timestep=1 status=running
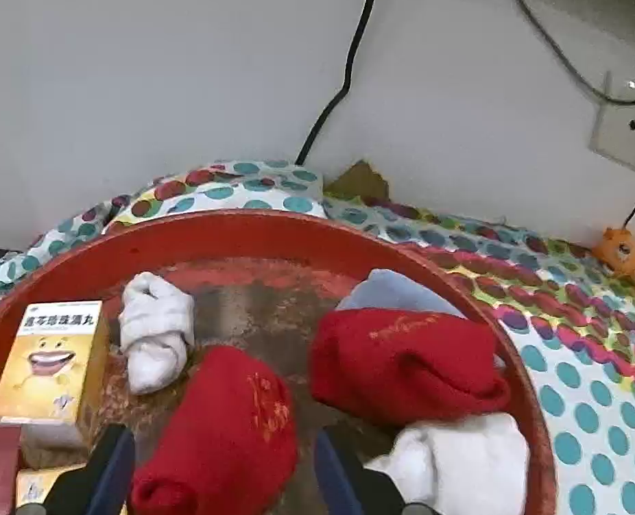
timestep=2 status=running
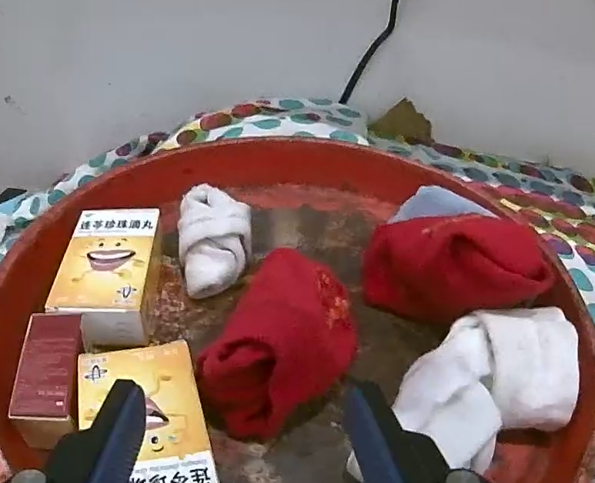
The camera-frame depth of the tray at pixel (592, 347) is 20.1 cm.
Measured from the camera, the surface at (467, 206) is 26.5 cm away.
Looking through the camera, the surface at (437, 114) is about 44.3 cm away.
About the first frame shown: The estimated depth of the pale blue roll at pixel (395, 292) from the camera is 23.3 cm.
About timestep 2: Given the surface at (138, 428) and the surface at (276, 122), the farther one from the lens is the surface at (276, 122).
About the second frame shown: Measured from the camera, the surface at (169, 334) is 23.9 cm away.
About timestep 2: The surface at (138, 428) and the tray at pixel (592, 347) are 21.3 cm apart.
